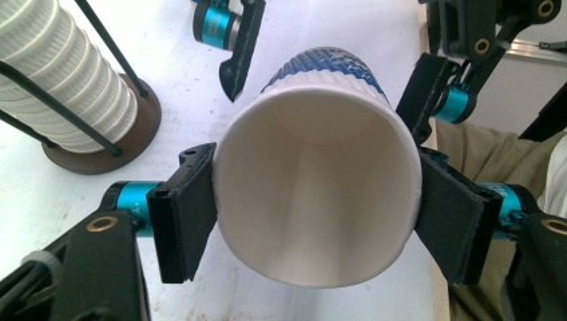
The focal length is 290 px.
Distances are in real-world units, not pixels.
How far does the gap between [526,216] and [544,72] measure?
133.8 centimetres

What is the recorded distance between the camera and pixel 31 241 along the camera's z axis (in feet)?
0.766

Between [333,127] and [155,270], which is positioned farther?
[155,270]

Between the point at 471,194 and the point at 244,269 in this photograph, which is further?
the point at 244,269

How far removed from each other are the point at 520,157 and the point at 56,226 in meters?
0.478

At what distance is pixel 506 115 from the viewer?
3.214 ft

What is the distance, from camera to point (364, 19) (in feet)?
1.068

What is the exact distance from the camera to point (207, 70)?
0.992ft

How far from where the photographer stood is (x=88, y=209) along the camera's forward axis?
0.243m

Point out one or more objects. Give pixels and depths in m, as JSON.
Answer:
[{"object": "cup", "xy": [317, 194], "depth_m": 0.133}]

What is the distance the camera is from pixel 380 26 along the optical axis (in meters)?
0.320

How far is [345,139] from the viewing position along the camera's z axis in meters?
0.159

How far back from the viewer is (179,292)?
212mm

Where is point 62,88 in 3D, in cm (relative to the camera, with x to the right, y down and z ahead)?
(-14.8, -4.8, 19.2)

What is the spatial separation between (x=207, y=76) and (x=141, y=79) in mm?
65

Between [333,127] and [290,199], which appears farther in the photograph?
[333,127]

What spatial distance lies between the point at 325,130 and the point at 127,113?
0.186m

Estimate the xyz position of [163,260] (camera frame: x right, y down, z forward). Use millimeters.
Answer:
(-31, 26, 74)
